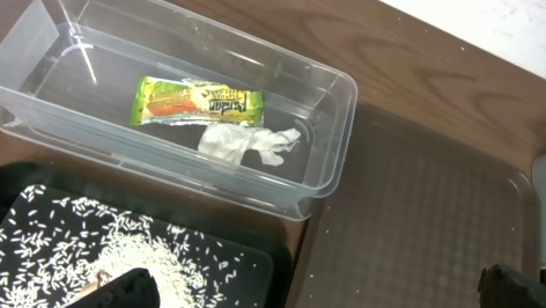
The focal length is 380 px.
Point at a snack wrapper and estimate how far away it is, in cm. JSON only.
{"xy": [189, 101], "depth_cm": 40.8}
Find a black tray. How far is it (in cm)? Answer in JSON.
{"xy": [14, 176], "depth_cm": 34.4}
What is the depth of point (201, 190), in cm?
39.2
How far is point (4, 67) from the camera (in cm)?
33.0
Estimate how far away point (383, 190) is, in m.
0.457
